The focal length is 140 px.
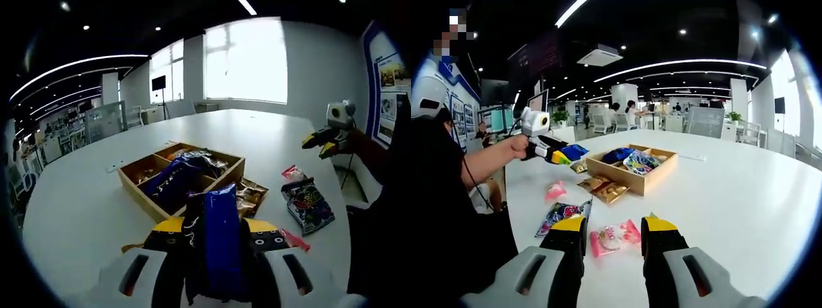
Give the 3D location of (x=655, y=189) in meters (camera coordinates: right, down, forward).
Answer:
(0.094, 0.075, 0.292)

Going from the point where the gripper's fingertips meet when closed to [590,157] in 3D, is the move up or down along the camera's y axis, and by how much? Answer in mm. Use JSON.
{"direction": "up", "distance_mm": 53}

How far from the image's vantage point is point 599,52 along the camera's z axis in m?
2.484

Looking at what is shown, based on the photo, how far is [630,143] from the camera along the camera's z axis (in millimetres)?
737

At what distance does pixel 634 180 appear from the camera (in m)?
0.279

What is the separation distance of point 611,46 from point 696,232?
367.9cm

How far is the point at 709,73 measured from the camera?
10.613 ft

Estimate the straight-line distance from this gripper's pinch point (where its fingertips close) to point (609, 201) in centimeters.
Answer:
12.8

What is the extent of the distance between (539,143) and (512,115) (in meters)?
1.619

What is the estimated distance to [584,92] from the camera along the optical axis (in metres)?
5.036

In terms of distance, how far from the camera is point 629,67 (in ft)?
12.447

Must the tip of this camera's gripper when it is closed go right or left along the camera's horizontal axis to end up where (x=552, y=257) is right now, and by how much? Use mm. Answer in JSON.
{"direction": "left", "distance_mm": 44}

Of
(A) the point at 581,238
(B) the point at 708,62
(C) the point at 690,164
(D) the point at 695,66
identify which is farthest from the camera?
(D) the point at 695,66

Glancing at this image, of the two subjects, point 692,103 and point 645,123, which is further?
point 692,103

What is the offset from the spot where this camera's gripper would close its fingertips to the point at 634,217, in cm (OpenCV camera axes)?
(2.3, 4.9, 8.7)

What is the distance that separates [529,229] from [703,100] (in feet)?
21.146

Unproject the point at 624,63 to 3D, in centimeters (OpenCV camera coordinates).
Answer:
(35.8, -305.0, 363.3)

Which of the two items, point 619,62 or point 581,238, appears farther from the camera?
point 619,62

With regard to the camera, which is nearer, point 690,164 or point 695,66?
point 690,164

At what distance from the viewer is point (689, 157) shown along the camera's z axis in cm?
46.7

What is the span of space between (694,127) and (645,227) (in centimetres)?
139.9

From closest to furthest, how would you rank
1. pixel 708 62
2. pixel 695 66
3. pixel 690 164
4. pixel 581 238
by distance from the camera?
pixel 581 238, pixel 690 164, pixel 708 62, pixel 695 66

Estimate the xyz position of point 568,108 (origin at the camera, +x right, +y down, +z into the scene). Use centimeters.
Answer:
(-183.4, -196.1, 499.3)

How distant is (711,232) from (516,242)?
1.031 ft

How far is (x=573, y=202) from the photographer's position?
263 mm

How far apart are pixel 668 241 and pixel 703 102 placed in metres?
6.336

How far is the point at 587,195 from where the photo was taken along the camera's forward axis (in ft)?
0.942
